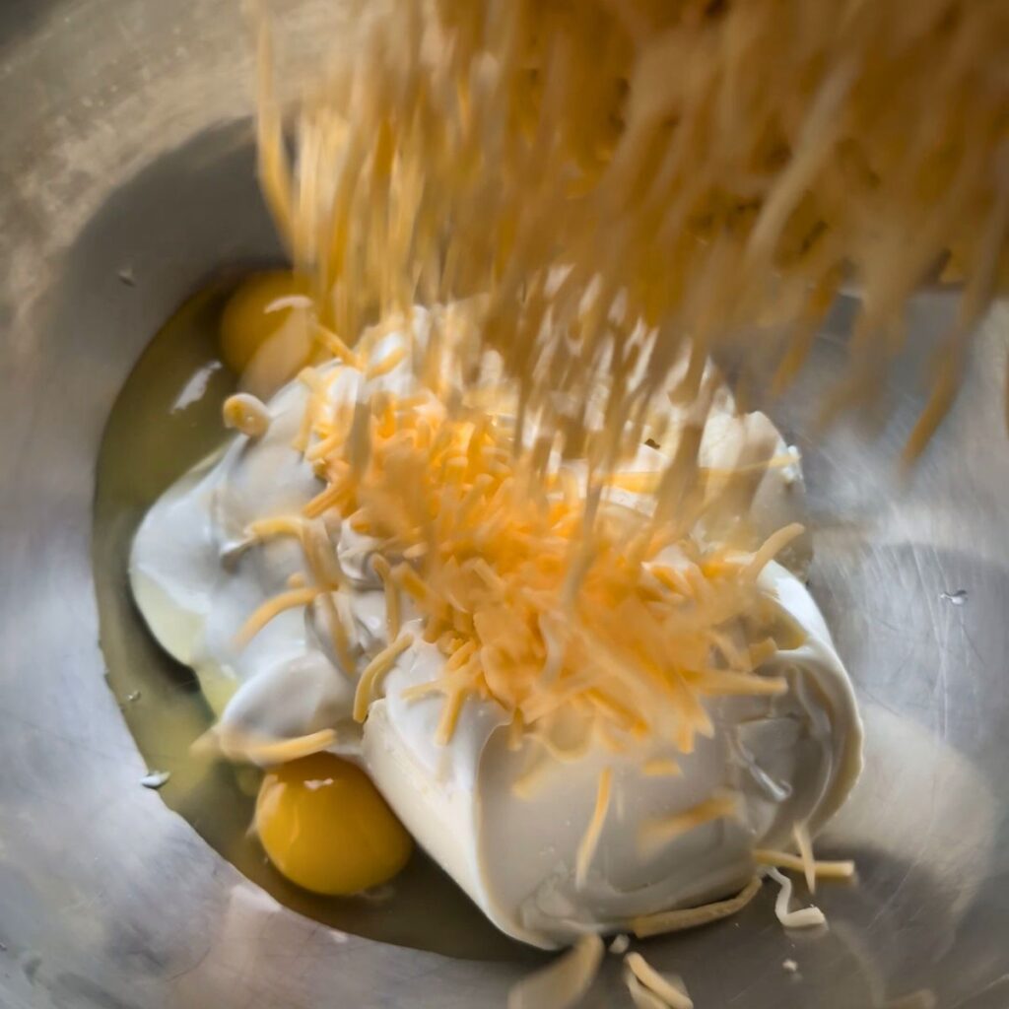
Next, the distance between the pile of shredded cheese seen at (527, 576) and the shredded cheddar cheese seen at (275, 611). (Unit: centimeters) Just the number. 7.2
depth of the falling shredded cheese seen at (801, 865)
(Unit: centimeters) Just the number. 39.4
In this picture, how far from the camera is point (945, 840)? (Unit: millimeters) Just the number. 399
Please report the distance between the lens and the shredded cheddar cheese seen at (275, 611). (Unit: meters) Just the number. 0.402
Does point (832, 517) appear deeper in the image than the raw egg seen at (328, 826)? yes
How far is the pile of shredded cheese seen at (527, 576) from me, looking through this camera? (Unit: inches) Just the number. 14.4
